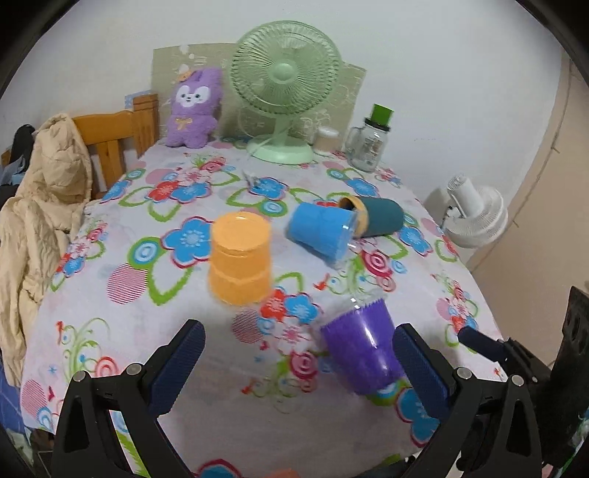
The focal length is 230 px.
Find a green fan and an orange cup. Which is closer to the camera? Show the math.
Green fan: pixel (285, 65), depth ≈ 29.1 cm
Orange cup: pixel (240, 273), depth ≈ 19.1 cm
Comparison: 19.1 < 29.1
Answer: orange cup
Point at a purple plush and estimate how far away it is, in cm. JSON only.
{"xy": [197, 95], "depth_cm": 40.4}
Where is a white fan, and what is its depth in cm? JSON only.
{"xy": [477, 220], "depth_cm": 61.3}
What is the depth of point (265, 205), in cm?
35.7
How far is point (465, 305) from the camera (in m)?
0.291
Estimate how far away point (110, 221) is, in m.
0.264
